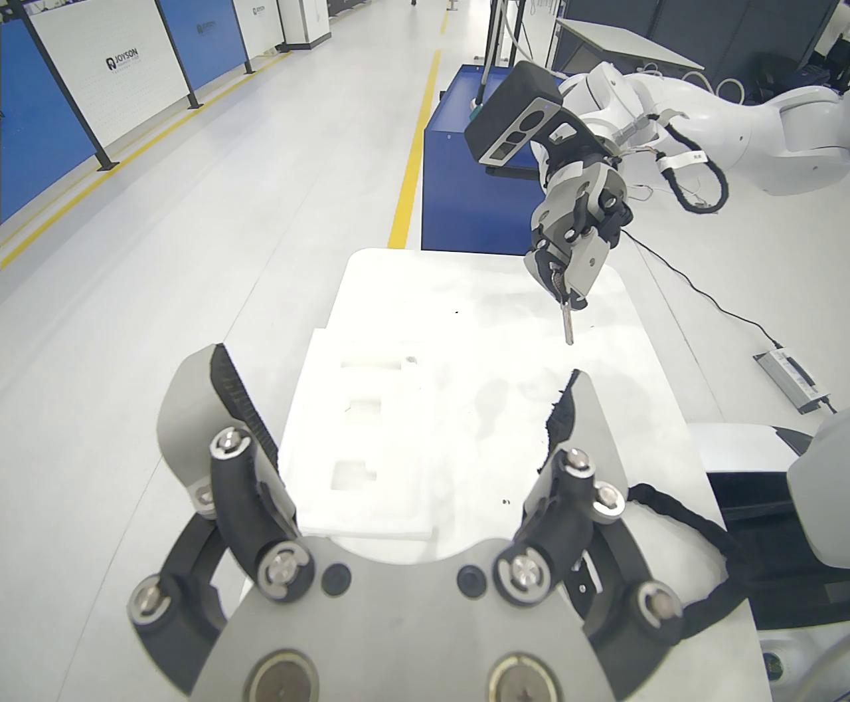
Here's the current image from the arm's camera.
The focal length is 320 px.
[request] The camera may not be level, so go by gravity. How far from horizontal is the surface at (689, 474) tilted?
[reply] 0°
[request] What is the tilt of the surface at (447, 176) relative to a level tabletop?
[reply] 89°
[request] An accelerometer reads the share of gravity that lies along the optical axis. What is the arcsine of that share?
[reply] 51°
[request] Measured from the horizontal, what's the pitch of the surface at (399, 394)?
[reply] 5°
